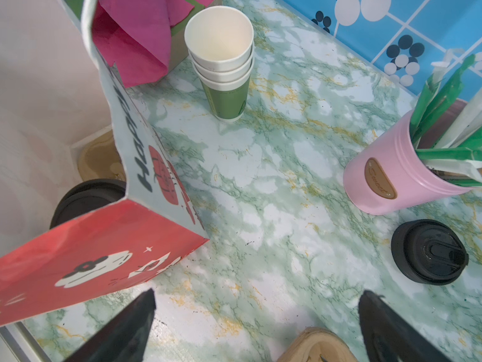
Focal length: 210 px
With a gradient filter shading the upper part of the frame, which of the black lid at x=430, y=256 or the pink tumbler receives heavier shading?
Answer: the pink tumbler
In a 1x2 grid whose cells are indexed by increasing x, which cell contains the black lid, column 0 or column 1?
Answer: column 1
If you ran np.flipud on the photo, which side would the pink tumbler appear on, right or left?
Answer: right
